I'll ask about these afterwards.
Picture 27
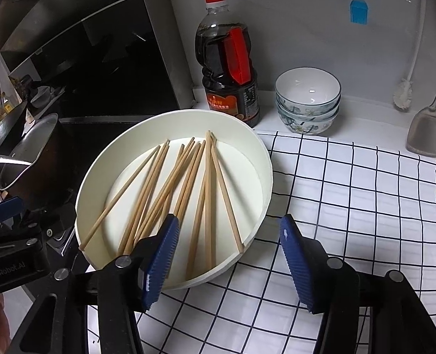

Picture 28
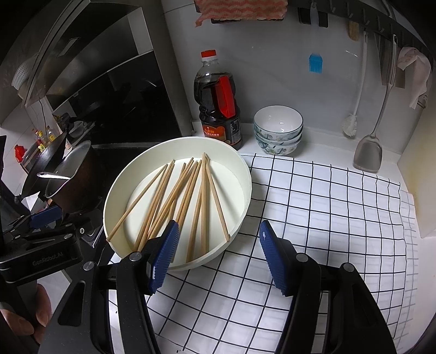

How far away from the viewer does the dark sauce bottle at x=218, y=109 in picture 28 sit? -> 35.2 centimetres
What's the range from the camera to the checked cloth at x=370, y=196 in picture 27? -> 28.5 centimetres
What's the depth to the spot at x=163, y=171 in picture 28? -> 39.2 centimetres
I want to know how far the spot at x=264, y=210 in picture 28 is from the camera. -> 31.5 centimetres
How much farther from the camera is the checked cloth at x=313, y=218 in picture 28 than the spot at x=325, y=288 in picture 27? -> 22.0 centimetres
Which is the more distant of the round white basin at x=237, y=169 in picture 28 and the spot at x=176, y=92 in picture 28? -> The spot at x=176, y=92 in picture 28
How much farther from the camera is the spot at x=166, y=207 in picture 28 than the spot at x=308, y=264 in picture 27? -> 23.4 centimetres
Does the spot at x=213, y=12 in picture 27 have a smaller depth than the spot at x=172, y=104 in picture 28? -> Yes
